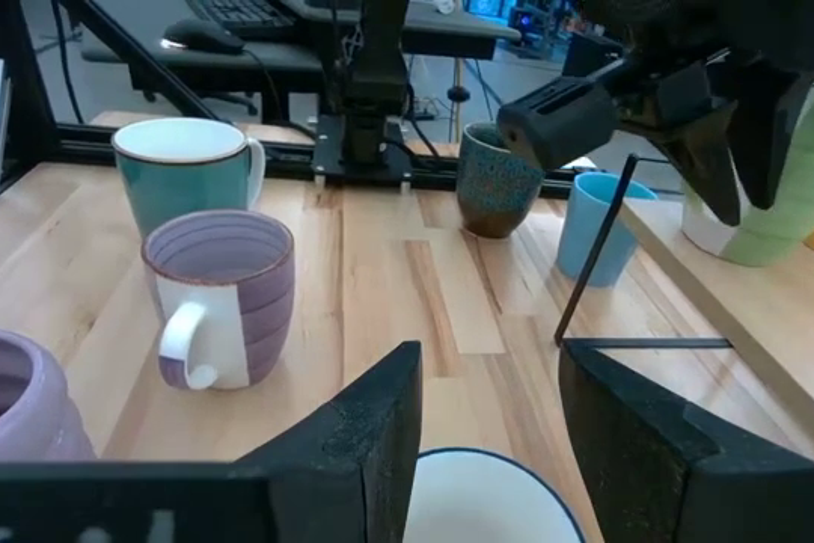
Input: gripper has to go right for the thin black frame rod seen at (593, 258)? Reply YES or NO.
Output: YES.
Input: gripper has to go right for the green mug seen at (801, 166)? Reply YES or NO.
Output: YES.
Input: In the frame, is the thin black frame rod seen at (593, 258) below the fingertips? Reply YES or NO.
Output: NO.
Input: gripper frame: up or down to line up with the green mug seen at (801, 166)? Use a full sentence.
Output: For pointing at the green mug seen at (801, 166), the required vertical shift in the tool frame is up.
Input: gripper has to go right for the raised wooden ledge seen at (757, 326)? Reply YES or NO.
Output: YES.
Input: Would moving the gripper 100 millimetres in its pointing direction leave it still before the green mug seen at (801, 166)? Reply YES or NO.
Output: YES.
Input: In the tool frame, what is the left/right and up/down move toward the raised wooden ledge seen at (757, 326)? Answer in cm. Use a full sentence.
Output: The in-plane displacement from the gripper axis to the raised wooden ledge seen at (757, 326) amounts to 14.5 centimetres right and 5.6 centimetres down.
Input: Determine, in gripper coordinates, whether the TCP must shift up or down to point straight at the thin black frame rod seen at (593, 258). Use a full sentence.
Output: In the tool frame, the vertical direction toward the thin black frame rod seen at (593, 258) is down.
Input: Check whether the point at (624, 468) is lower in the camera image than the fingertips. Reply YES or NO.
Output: YES.
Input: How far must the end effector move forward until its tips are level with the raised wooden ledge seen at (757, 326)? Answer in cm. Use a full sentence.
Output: Counting only the direction the gripper points, the raised wooden ledge seen at (757, 326) is ahead of the jaw tips by 12.7 centimetres.
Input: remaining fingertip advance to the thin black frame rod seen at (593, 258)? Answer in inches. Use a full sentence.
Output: The forward distance from the fingertips along the gripper's pointing direction to the thin black frame rod seen at (593, 258) is 10.4 inches.
